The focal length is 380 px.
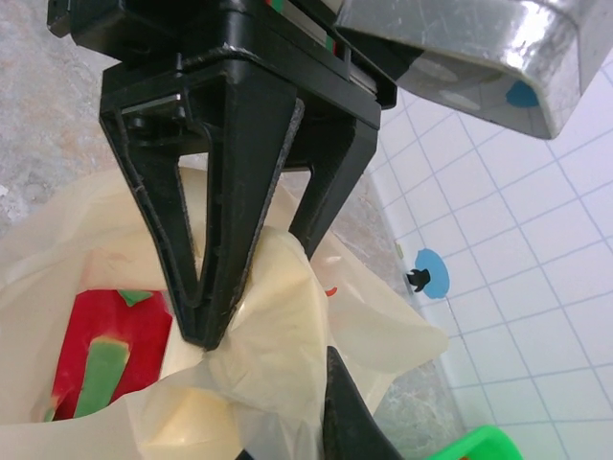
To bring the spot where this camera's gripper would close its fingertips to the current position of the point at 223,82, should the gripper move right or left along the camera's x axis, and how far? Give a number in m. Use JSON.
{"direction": "left", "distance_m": 0.021}

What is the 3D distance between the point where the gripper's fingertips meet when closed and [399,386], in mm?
479

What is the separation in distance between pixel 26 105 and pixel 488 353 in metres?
0.675

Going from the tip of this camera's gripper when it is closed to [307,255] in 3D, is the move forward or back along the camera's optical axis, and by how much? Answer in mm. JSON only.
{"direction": "forward", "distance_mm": 36}

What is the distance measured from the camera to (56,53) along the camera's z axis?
42.3 centimetres

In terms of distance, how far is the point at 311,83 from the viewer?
0.332 feet

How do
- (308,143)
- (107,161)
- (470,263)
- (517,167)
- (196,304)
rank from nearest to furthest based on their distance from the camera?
(196,304), (308,143), (107,161), (517,167), (470,263)

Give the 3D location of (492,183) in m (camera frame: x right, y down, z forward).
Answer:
(0.285, -0.073, 0.583)

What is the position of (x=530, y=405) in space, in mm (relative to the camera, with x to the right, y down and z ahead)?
(314, 250, 528)

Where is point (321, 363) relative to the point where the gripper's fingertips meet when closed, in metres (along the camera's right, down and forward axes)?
(0.000, -0.006, -0.015)

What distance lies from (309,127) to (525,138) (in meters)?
0.534

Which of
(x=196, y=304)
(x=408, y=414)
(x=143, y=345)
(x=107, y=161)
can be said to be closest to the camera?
(x=196, y=304)

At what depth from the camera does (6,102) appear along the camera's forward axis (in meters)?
0.363

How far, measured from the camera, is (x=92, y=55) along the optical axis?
0.453 m

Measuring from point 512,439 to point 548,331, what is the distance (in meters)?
0.171

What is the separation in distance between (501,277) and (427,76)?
55.1 cm

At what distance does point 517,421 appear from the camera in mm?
539

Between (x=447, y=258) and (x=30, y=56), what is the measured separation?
629mm

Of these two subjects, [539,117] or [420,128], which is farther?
[420,128]

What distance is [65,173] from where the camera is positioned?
367mm

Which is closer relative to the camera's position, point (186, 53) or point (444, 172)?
point (186, 53)

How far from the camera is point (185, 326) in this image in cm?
11.5

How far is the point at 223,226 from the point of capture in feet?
0.321

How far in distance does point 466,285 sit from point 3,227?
599 millimetres

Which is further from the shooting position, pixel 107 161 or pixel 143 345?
pixel 107 161

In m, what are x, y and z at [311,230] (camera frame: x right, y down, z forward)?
(0.001, 0.000, 0.127)

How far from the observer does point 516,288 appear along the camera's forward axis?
0.550 metres
